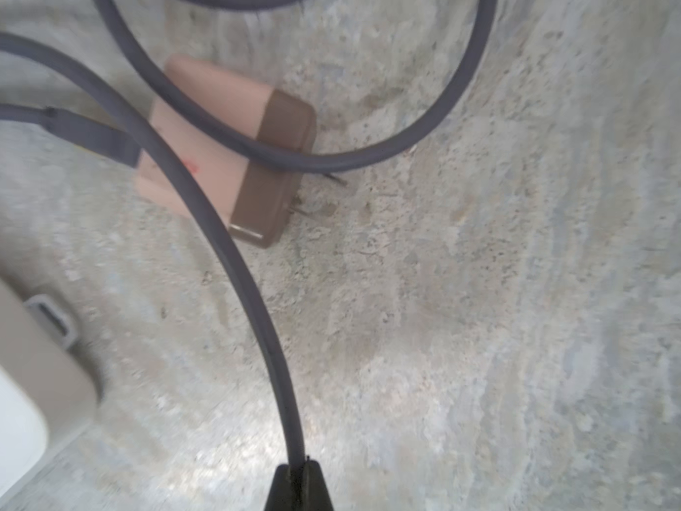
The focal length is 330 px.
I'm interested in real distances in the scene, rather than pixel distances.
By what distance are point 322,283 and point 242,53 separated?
3.24 inches

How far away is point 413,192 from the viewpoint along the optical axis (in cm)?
12.9

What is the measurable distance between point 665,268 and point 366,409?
118mm

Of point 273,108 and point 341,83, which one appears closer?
point 273,108

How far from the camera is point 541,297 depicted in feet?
0.444

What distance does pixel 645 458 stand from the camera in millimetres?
144

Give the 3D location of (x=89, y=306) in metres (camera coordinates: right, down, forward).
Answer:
(-0.102, 0.019, 0.120)

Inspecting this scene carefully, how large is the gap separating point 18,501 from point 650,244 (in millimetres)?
278

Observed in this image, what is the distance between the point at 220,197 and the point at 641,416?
0.175 m

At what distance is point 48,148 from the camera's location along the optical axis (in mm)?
115

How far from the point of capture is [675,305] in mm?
140

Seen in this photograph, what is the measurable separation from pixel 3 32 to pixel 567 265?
0.220 meters

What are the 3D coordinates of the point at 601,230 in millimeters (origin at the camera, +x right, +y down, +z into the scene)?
(91, -7, 135)

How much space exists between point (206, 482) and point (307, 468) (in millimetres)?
77

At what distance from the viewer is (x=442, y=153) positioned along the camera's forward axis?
12.9 cm

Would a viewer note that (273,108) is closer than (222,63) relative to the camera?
Yes

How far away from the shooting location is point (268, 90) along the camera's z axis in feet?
0.321

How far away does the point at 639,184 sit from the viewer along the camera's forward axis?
0.135m

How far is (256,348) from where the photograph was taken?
0.417 ft

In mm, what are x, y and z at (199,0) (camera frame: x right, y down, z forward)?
(-49, -81, 115)
